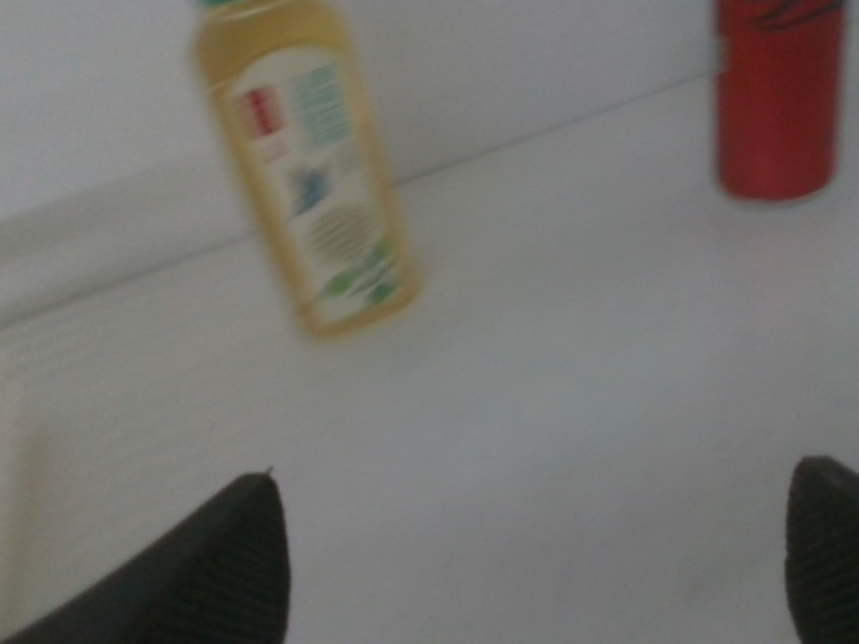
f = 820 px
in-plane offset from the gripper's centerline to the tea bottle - Left by 9 cm; up by 1 cm
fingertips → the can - 28 cm
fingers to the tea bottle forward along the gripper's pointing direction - 24 cm
